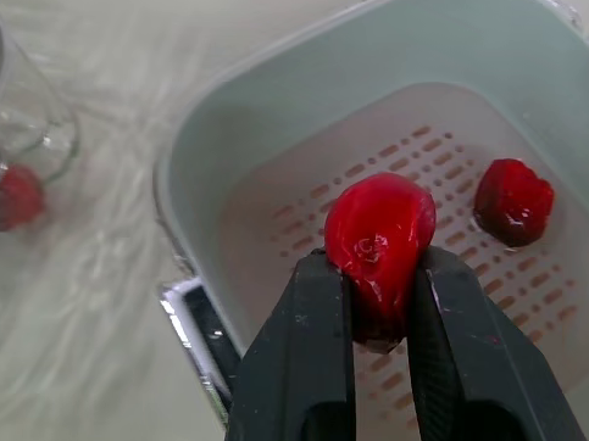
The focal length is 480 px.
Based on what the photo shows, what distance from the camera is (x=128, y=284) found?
0.206 metres

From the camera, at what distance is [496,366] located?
0.059 metres

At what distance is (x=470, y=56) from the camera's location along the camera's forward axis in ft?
0.577

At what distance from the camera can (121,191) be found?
8.68 inches

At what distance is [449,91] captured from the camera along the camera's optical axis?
0.644 ft

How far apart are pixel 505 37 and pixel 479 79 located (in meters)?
0.022

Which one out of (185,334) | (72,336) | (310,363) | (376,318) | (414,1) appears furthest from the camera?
(72,336)

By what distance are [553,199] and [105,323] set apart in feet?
0.598

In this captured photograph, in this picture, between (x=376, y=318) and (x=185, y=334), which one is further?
(x=185, y=334)

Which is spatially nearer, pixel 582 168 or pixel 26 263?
pixel 582 168

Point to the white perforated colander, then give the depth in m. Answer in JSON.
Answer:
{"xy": [450, 151], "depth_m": 0.196}

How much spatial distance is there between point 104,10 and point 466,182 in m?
0.207

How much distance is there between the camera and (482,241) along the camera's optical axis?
186 mm

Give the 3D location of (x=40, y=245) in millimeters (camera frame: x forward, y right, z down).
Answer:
(217, -111, 11)

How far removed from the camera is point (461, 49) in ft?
0.571

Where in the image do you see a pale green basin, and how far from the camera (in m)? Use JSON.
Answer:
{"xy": [292, 121], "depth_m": 0.185}

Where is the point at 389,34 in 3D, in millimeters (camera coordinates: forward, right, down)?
(167, 33, -66)

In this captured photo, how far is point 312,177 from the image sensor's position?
19.7cm

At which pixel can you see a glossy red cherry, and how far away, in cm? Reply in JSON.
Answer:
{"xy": [379, 236], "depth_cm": 8.1}

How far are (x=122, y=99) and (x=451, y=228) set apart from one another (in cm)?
16.5
